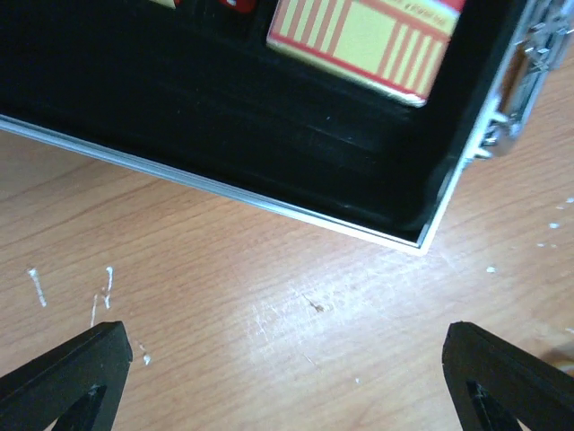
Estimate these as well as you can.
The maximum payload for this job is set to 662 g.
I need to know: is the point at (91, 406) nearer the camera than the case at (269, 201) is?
yes
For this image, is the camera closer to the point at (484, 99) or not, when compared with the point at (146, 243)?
yes
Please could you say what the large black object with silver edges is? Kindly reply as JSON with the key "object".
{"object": "case"}
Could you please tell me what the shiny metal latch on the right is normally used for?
It is used to fasten something shut.
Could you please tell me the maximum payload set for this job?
662 g
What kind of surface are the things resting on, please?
A wooden surface
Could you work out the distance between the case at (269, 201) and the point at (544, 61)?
approx 13.5 centimeters
